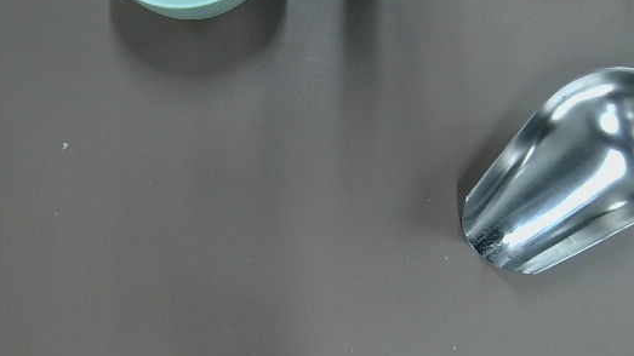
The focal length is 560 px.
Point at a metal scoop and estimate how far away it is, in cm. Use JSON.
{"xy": [569, 183], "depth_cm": 37.2}
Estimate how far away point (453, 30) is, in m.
0.410
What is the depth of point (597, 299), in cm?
39.0
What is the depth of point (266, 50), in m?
0.423
